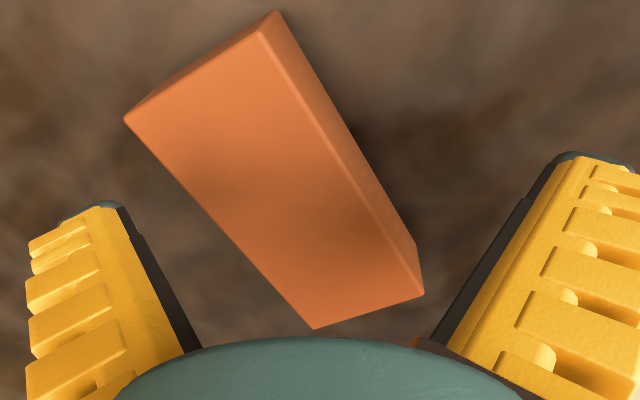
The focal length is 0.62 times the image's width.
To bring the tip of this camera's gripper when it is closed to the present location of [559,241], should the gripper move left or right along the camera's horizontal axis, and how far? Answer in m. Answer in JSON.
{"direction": "right", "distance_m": 0.042}

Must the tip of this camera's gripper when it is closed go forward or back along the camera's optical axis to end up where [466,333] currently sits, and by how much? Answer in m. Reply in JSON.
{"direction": "back", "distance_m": 0.055}

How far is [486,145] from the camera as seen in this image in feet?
0.570

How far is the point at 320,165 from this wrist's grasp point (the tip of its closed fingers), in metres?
0.032

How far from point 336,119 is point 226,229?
6.3 cm

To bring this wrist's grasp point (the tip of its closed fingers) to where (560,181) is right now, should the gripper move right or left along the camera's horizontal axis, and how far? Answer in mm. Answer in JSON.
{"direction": "right", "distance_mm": 51}

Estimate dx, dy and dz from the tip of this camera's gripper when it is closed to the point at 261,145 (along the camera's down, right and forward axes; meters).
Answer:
(-0.025, -0.023, 0.024)

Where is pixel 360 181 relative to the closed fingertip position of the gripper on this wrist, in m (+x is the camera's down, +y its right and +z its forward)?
(-0.013, 0.013, 0.038)

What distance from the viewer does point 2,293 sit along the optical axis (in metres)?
0.257

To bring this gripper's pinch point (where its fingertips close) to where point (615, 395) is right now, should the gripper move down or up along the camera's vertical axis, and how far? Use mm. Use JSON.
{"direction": "down", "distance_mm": 21}

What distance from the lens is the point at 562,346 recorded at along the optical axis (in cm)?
5.8

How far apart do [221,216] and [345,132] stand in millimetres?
61

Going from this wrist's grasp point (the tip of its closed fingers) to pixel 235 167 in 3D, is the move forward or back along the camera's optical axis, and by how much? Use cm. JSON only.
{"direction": "forward", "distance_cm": 3.0}

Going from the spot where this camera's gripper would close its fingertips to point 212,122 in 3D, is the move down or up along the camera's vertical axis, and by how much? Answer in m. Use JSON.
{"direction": "up", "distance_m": 0.032}

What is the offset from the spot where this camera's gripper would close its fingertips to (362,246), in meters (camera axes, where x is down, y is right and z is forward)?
(0.013, 0.015, 0.048)

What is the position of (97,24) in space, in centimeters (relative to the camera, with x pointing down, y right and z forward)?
(-6.8, -8.6, 15.6)

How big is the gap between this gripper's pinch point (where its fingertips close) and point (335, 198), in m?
0.035

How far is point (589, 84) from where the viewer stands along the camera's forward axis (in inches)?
6.14

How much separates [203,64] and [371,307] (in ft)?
0.413

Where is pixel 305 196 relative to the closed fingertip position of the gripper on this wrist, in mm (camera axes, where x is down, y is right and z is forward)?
(-7, -8, 35)
